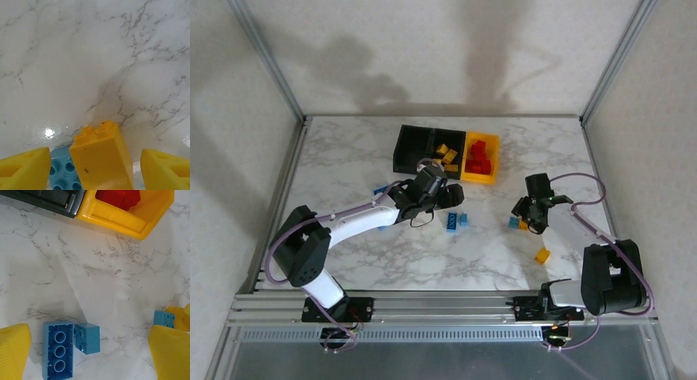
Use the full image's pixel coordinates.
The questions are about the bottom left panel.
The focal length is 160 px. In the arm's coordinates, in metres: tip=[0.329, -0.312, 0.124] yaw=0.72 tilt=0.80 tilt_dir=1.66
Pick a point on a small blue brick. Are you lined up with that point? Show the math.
Small blue brick: pixel (88, 339)
Where the gripper would land if lowered vertically: (43, 316)
Error right in the image ≈ 0.045 m
Error up in the image ≈ -0.026 m
Image right, in the arm's axes = (cos(yaw), sin(yaw)) = (cos(0.72), sin(0.72)) = (0.752, 0.659)
Image up, in the arm's axes = (-sin(yaw), cos(yaw)) = (-0.659, 0.752)
Move = error right × image right + error up × image up = 0.045 × (0.752, 0.659) + (-0.026) × (-0.659, 0.752) = (0.051, 0.010) m
Target = tip + move = (0.329, -0.312) + (0.051, 0.010) = (0.380, -0.302) m
Distance to move = √(0.051² + 0.010²) = 0.052 m
Lined up (within 0.02 m)? 0.052 ≥ 0.02, so no
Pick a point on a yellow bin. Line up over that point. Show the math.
Yellow bin: pixel (120, 219)
Where the gripper would land if lowered vertically: (43, 316)
Error right in the image ≈ 0.087 m
Error up in the image ≈ 0.130 m
Image right, in the arm's axes = (cos(yaw), sin(yaw)) = (cos(0.72), sin(0.72)) = (0.752, 0.659)
Image up, in the arm's axes = (-sin(yaw), cos(yaw)) = (-0.659, 0.752)
Move = error right × image right + error up × image up = 0.087 × (0.752, 0.659) + 0.130 × (-0.659, 0.752) = (-0.020, 0.155) m
Target = tip + move = (0.329, -0.312) + (-0.020, 0.155) = (0.309, -0.157) m
Distance to move = √((-0.020)² + 0.155²) = 0.156 m
Lined up before the move (within 0.02 m)? 0.156 ≥ 0.02, so no
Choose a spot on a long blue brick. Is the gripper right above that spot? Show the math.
Long blue brick: pixel (58, 352)
Where the gripper would land if lowered vertically: (43, 316)
Error right in the image ≈ 0.014 m
Error up in the image ≈ -0.040 m
Image right, in the arm's axes = (cos(yaw), sin(yaw)) = (cos(0.72), sin(0.72)) = (0.752, 0.659)
Image up, in the arm's axes = (-sin(yaw), cos(yaw)) = (-0.659, 0.752)
Move = error right × image right + error up × image up = 0.014 × (0.752, 0.659) + (-0.040) × (-0.659, 0.752) = (0.037, -0.021) m
Target = tip + move = (0.329, -0.312) + (0.037, -0.021) = (0.366, -0.333) m
Distance to move = √(0.037² + (-0.021)²) = 0.043 m
Lined up (within 0.02 m)? 0.043 ≥ 0.02, so no
